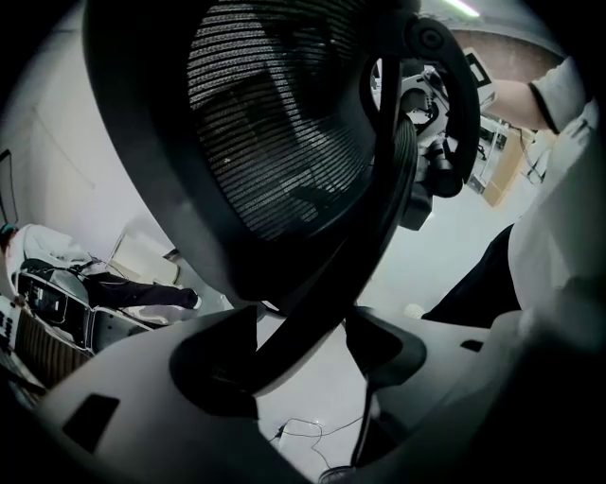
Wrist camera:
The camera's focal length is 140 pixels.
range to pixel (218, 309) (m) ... 0.942
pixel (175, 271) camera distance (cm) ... 125.1
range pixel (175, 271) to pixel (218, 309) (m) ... 0.829
